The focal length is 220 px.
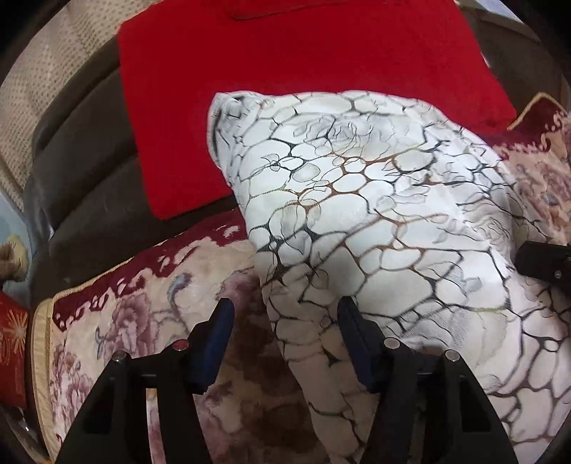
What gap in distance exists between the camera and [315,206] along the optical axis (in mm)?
133

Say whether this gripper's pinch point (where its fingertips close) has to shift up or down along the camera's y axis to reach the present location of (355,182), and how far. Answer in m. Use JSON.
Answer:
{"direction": "up", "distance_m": 0.075}

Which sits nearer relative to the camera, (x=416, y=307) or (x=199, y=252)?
(x=416, y=307)

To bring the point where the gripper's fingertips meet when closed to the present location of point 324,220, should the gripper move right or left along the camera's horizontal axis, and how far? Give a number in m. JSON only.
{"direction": "right", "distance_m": 0.024}

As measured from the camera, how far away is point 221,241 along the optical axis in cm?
22.5

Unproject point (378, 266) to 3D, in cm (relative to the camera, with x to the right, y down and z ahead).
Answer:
(4.9, 1.1, 10.7)

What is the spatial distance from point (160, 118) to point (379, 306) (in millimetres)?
346

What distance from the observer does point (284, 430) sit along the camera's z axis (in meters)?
0.10

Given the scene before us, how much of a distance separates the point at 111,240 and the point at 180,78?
294 millimetres

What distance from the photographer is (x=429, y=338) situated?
8.2 cm

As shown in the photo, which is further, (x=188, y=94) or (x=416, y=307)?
(x=188, y=94)

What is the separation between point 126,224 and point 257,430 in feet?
1.12

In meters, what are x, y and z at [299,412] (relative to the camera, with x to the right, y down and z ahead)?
(0.010, 0.105, 0.109)

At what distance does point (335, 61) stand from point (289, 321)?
36.1 cm

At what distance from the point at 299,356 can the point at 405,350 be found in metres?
0.06

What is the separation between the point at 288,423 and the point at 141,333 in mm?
191

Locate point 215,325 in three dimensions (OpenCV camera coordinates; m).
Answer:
(-0.031, 0.036, 0.091)

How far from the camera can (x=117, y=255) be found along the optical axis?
310mm

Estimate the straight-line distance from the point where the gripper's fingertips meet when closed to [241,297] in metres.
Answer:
0.06

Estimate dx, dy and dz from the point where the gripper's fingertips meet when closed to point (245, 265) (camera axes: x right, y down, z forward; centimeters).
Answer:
(-3.4, -1.7, 6.3)

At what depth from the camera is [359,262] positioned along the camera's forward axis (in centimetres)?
11.2

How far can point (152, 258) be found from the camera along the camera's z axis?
276mm

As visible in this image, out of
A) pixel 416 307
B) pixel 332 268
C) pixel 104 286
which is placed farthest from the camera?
pixel 104 286

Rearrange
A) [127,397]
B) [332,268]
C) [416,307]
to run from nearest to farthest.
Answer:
[127,397] → [416,307] → [332,268]

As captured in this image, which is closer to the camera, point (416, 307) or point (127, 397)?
point (127, 397)

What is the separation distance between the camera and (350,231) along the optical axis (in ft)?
0.39

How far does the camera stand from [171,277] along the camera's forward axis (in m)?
0.23
